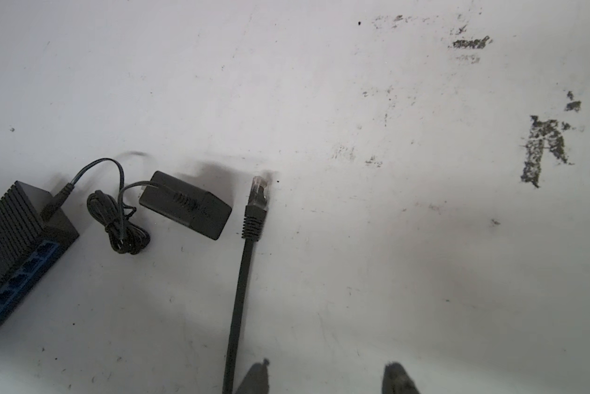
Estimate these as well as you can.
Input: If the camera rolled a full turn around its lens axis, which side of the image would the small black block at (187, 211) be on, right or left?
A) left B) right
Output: A) left
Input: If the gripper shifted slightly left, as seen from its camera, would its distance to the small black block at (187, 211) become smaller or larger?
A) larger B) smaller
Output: B) smaller
